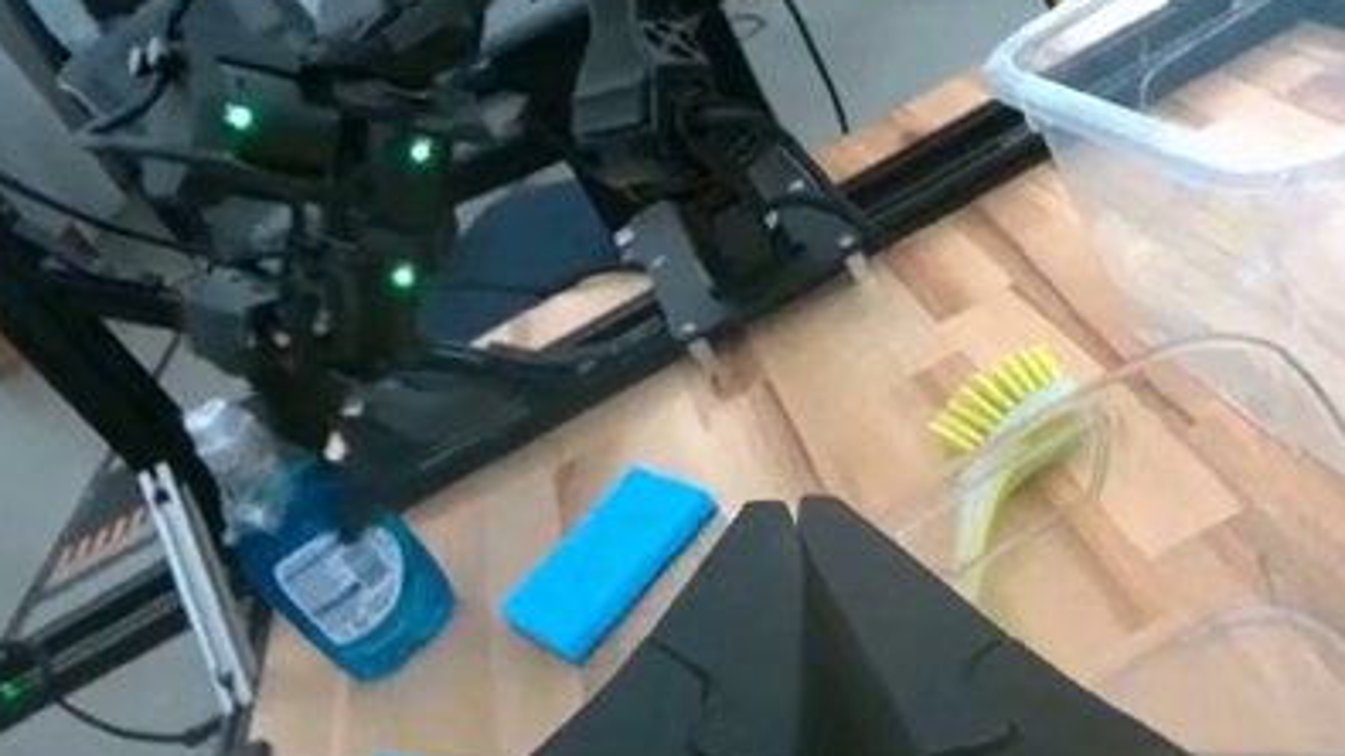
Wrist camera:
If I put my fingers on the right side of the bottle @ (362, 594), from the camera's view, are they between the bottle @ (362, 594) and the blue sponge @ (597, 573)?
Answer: yes
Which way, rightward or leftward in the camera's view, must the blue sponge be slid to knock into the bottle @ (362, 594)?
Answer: leftward
